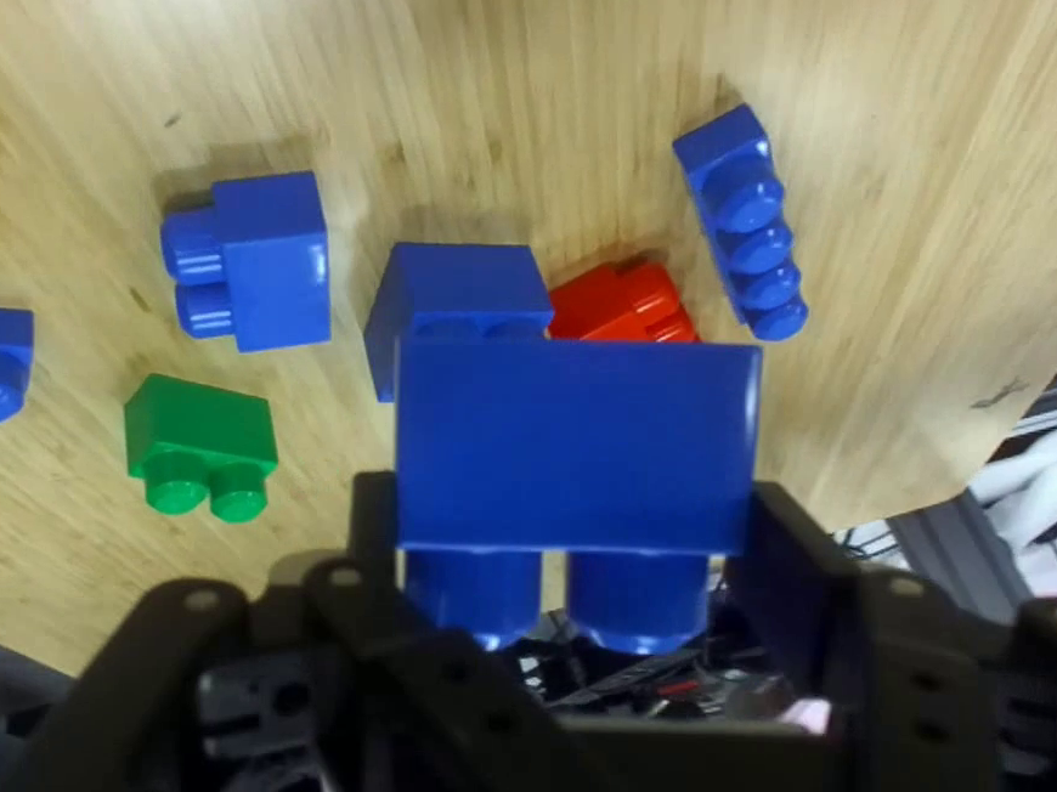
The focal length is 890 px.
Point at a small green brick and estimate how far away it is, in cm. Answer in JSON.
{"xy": [202, 431], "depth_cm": 40.1}
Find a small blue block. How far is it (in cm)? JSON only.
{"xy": [577, 445], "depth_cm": 14.8}
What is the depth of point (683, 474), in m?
0.148
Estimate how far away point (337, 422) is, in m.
0.471
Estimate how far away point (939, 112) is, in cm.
37.3
